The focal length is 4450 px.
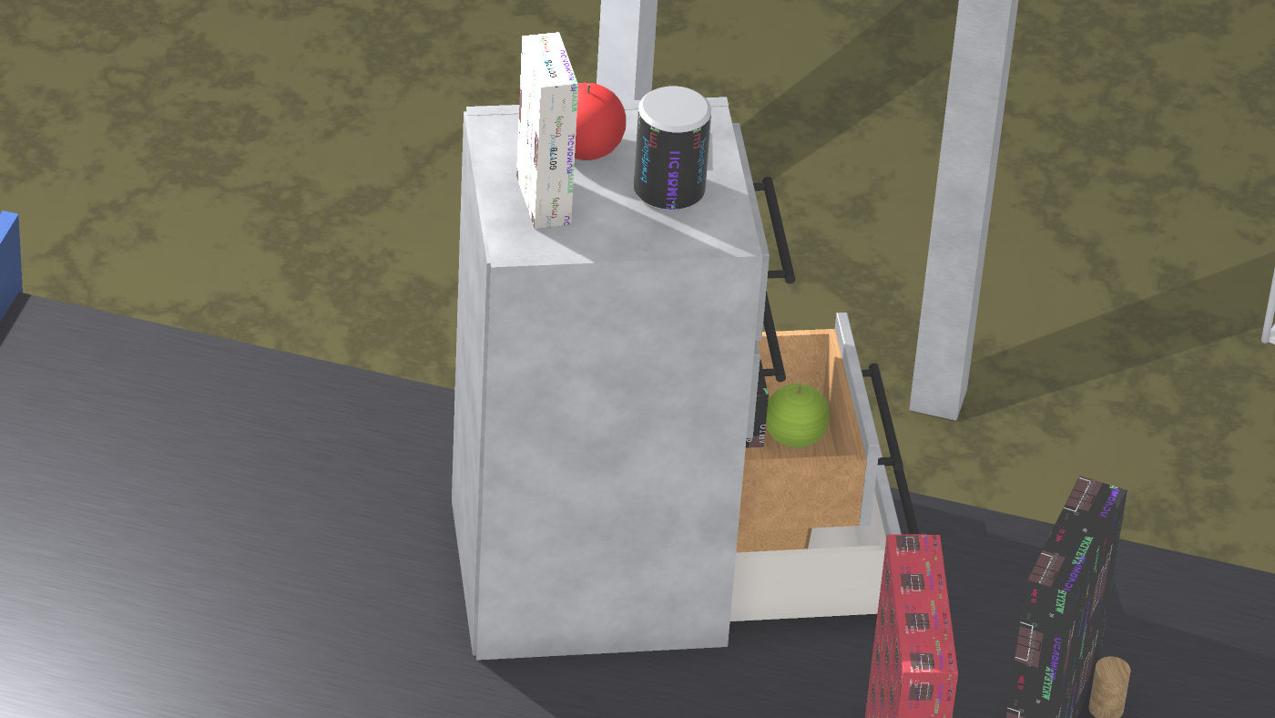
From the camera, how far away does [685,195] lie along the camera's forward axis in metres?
4.545

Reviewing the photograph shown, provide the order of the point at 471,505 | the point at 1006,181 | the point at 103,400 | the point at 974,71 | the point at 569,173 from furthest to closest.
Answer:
1. the point at 1006,181
2. the point at 974,71
3. the point at 103,400
4. the point at 471,505
5. the point at 569,173

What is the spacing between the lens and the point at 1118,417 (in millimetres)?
6482

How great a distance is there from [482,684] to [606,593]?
0.552 ft

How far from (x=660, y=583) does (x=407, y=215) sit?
203.5 cm

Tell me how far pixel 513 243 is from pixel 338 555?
59.7cm

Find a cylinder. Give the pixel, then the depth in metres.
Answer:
(1109, 688), 4.790 metres

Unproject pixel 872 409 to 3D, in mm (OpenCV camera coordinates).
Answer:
(342, 73, 6469)

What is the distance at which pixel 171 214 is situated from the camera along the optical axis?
6722 millimetres

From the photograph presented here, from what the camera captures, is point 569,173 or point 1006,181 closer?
point 569,173

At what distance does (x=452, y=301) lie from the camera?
21.666ft

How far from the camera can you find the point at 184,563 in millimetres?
4934

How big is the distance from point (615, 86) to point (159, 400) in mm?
1460

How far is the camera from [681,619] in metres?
4.842

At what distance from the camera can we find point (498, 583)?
4.772 metres

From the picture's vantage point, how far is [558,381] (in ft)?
15.059

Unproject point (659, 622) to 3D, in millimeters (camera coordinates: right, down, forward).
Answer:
(24, 287, 4841)

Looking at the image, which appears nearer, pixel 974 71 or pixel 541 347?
pixel 541 347

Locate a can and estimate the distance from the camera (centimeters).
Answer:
[672, 148], 450.1 centimeters
